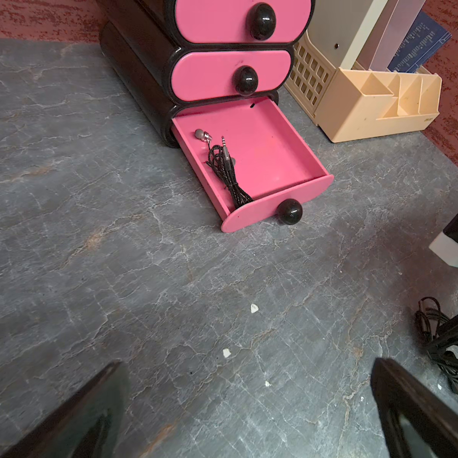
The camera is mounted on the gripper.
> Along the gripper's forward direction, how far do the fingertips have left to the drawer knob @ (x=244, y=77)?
It's 27.9 cm.
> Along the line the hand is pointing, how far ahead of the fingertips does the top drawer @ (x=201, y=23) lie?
The top drawer @ (x=201, y=23): 23.5 cm.
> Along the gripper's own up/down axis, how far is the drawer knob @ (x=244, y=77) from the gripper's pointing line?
Just 9.8 cm up.
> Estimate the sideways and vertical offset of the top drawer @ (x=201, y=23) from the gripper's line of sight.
The move is 4.6 cm to the left and 13.9 cm up.
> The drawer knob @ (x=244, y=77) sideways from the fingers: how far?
Estimate: 0.7 cm to the left.
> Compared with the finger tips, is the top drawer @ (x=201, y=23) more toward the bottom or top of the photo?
The top drawer @ (x=201, y=23) is closer to the top edge than the finger tips.
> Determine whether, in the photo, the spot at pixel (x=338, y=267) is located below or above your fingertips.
In the photo, the spot at pixel (x=338, y=267) is above the fingertips.
